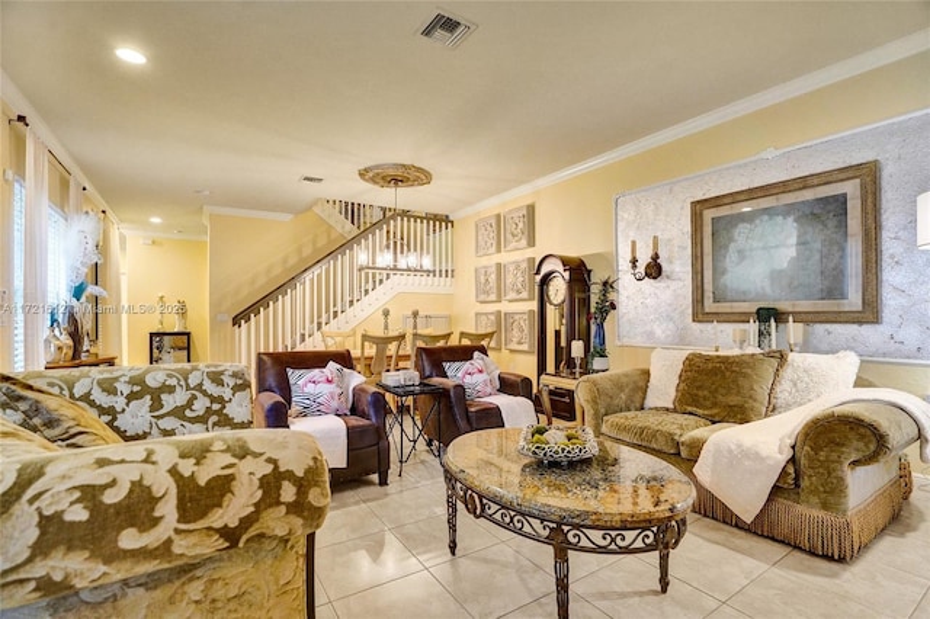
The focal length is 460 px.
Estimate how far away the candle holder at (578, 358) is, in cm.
419.1
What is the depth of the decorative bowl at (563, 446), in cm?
190.7
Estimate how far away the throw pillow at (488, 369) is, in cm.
404.7
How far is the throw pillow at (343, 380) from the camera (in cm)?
342.0
